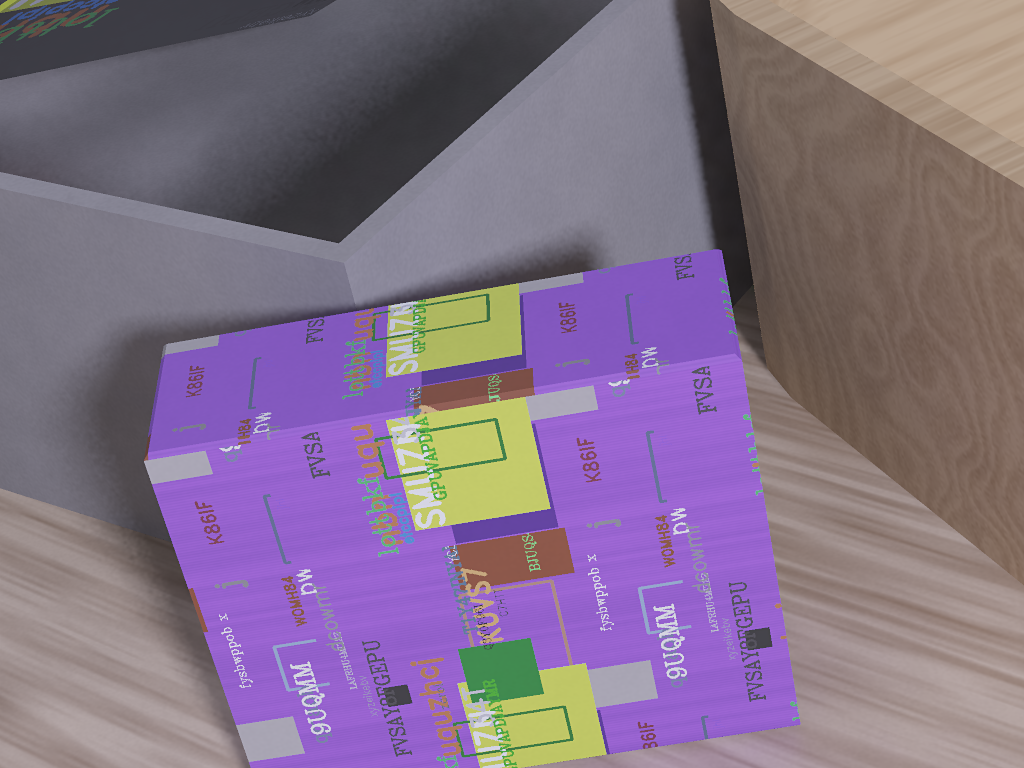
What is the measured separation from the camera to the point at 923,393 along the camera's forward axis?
38.9cm

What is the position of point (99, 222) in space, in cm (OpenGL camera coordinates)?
(-6.8, 2.7, -39.2)

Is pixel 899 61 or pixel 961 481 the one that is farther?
pixel 899 61

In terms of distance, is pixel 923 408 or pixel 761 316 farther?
pixel 761 316

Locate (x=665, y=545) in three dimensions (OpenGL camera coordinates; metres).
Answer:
(0.023, -0.024, -0.347)

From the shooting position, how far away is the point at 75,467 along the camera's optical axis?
442mm

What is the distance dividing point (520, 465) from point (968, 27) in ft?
0.55

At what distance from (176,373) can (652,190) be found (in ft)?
0.38

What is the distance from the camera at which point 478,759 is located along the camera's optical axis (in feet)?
1.22

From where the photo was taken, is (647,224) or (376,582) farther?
(647,224)

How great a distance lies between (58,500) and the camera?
1.485 feet

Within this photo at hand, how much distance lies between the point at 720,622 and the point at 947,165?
7.6cm

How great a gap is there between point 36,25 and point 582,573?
199 mm

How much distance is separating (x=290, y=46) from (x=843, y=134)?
24.5cm

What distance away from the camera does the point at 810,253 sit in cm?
40.5

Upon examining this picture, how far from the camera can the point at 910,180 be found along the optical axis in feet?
1.19

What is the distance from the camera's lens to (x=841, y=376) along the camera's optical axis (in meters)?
0.41

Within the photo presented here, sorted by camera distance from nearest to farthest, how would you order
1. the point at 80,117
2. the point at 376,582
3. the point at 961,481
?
the point at 376,582 < the point at 961,481 < the point at 80,117

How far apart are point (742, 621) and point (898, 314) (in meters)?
0.06

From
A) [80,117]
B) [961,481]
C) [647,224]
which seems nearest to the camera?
[961,481]

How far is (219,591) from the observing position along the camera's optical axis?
0.35m

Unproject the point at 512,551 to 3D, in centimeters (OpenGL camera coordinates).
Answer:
(0.0, -2.5, -34.7)

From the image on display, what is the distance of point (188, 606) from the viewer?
422 millimetres
